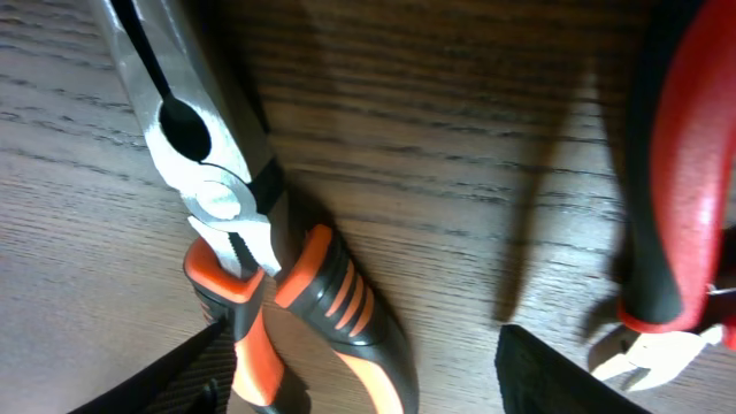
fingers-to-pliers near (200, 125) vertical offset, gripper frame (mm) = 57 up
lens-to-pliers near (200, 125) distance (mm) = 66
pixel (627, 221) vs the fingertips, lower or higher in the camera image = higher
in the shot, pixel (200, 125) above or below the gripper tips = above
